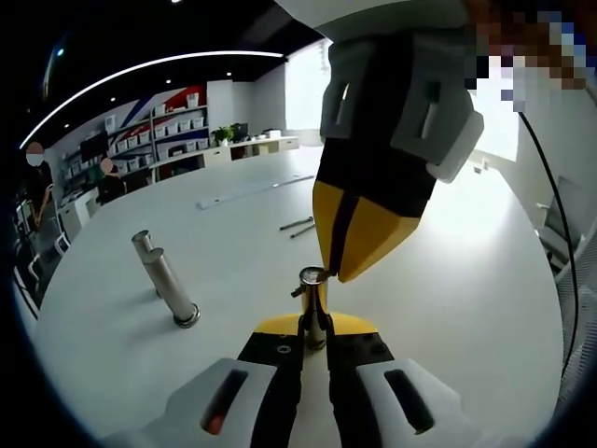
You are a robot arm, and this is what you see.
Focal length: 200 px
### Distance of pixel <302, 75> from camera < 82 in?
No.

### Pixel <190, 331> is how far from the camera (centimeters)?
11.8 cm.

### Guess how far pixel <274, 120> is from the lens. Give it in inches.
165.7 in.

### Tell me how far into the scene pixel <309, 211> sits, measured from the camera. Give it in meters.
0.309 m.

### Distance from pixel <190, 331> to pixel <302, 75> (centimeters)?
436.3 cm.

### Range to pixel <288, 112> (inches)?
150.1 in.

